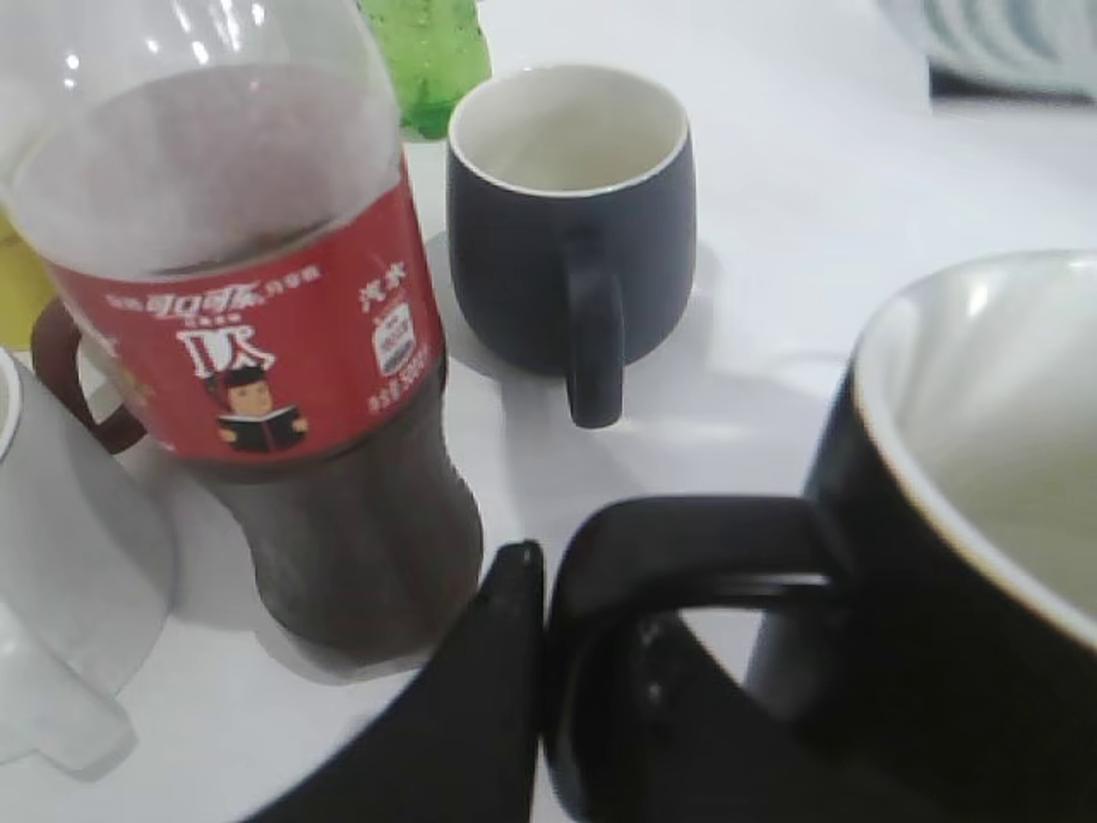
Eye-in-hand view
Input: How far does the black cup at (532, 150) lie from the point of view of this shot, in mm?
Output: 320
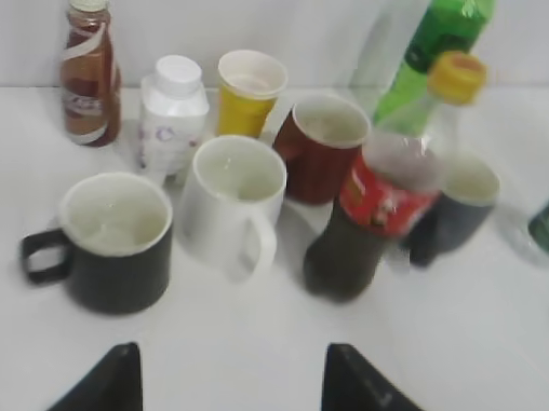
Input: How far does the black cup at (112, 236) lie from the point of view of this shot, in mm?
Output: 471
